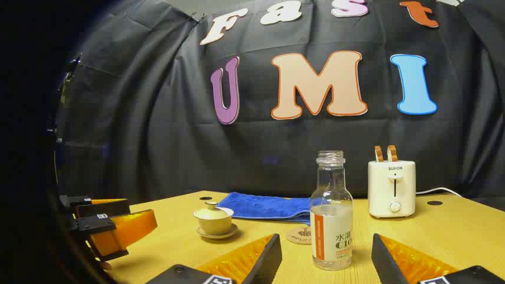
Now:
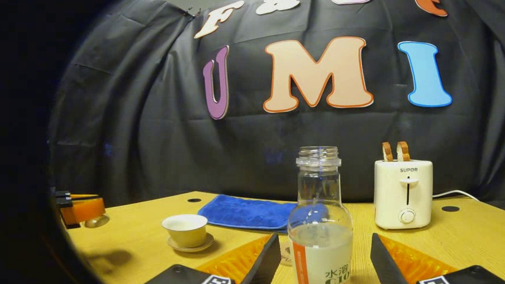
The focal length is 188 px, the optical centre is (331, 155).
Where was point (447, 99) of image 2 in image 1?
[433, 107]
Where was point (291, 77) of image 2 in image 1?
[296, 88]
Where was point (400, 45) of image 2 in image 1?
[392, 58]
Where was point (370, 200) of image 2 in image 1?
[365, 195]
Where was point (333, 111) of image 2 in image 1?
[332, 118]
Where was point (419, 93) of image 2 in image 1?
[407, 103]
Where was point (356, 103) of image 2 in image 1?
[352, 112]
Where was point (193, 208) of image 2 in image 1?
[208, 205]
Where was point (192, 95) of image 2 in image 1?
[200, 100]
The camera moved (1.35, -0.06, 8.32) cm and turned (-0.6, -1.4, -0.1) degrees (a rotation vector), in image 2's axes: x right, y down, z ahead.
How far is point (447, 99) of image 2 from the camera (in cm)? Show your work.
Same point in image 1: (433, 107)
Lens distortion: too large to triangulate
Depth by eye ≈ 46.8 cm
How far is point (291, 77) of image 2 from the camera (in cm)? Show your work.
Same point in image 1: (296, 88)
Lens distortion: too large to triangulate
Depth by eye ≈ 52.9 cm
